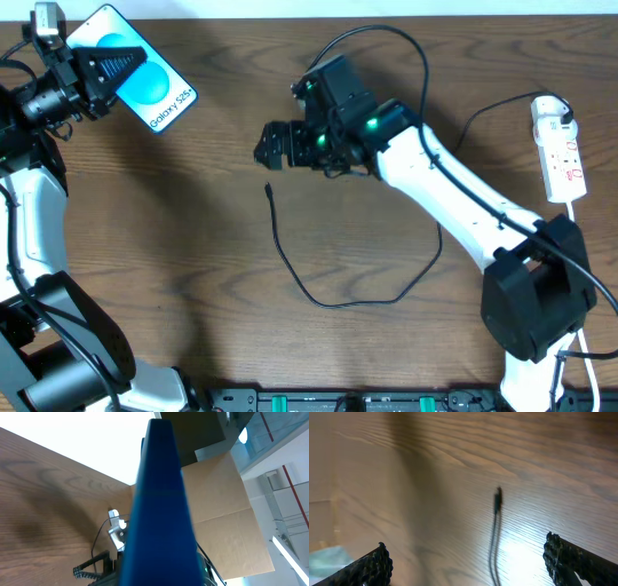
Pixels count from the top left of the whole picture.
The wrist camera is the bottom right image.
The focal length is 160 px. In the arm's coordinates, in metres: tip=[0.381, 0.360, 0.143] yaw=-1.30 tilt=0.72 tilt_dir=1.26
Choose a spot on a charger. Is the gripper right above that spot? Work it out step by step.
Charger: pixel (497, 503)
Where the gripper would land: (526, 518)
Offset right in the image: about -0.041 m
Offset up in the image: about 0.019 m
Image right, in the arm's axes = (cos(yaw), sin(yaw)) = (cos(-1.30), sin(-1.30)) = (0.267, -0.964)
Image up, in the arm's axes = (-sin(yaw), cos(yaw)) = (0.964, 0.267)
Move = offset right * image right + offset up * image up = -0.041 * (0.267, -0.964) + 0.019 * (0.964, 0.267) = (0.007, 0.045) m
Target = tip + move = (0.381, 0.360) + (0.007, 0.045) = (0.388, 0.405) m
Length of the move = sqrt(0.007^2 + 0.045^2) = 0.046 m
Lined up (within 0.02 m)? 0.046 >= 0.02, so no
